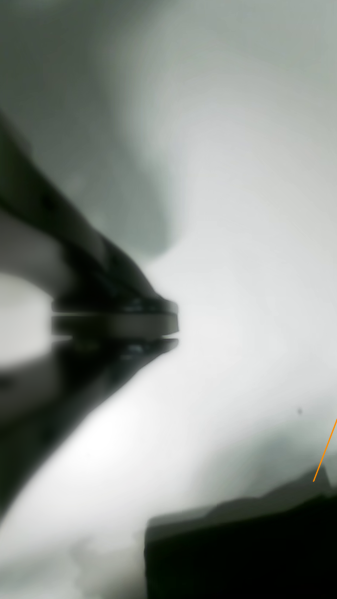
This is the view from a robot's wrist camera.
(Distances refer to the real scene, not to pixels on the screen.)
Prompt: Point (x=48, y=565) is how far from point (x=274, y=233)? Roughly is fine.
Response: 9 inches.

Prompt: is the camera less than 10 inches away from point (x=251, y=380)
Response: Yes.

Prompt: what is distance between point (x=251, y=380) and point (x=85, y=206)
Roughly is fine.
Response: 5 inches.

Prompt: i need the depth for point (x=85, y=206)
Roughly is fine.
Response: 6 inches.

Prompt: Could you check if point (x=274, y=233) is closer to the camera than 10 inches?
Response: Yes.

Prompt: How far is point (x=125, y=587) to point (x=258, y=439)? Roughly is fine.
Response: 5 inches.

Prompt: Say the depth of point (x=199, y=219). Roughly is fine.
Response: 7 inches.

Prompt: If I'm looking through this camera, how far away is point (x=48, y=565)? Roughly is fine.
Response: 6 inches.

